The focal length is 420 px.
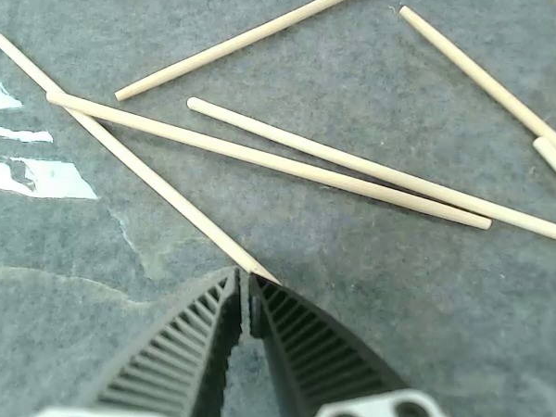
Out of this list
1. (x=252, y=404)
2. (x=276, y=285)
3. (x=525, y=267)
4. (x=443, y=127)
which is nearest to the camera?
(x=276, y=285)

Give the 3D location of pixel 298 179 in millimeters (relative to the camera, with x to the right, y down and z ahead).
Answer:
(9, -12, 178)

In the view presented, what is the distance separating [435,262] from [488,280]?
0.068 feet

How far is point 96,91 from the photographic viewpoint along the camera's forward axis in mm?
193

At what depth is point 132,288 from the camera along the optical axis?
0.523 ft

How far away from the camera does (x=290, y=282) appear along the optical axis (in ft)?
0.53

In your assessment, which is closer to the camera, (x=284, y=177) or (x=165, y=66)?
(x=284, y=177)

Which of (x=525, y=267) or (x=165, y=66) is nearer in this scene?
(x=525, y=267)

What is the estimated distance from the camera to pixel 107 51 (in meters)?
0.20

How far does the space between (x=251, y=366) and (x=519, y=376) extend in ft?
0.32

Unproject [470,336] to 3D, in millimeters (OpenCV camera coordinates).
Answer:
(71, 47, 155)

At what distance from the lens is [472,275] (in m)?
0.16

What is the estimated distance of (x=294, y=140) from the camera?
0.18 meters

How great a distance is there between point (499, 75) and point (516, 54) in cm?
1.7

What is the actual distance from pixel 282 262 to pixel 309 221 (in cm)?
2.1

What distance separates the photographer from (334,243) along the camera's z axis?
168 mm

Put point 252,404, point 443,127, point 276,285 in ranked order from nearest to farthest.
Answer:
point 276,285, point 252,404, point 443,127

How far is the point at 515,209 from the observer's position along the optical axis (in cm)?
17.5

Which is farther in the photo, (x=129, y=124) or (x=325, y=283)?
(x=129, y=124)

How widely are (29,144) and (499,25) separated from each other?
0.753 feet

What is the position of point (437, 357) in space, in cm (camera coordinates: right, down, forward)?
(5.8, 5.4, 15.3)

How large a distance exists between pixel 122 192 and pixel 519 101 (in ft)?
0.60

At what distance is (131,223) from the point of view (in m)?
0.17
